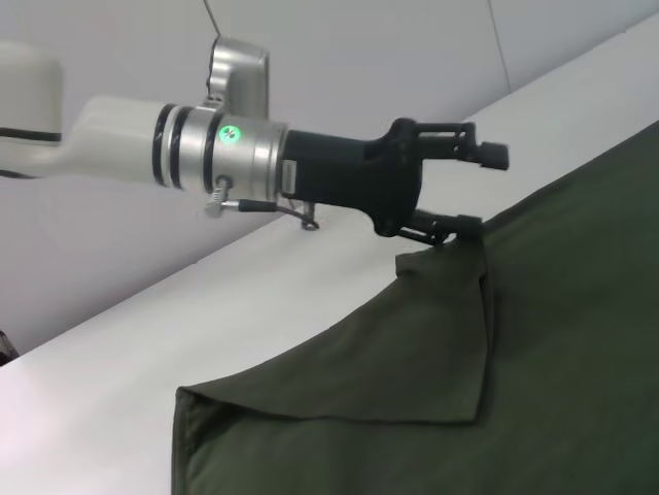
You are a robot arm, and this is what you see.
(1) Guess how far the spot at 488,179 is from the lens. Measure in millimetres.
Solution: 682
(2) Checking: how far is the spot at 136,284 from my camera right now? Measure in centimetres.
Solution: 80.5
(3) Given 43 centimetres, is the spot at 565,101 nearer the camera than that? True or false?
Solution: false
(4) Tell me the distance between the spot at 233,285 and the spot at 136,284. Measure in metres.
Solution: 0.188
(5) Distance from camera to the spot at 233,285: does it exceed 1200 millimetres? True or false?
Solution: false
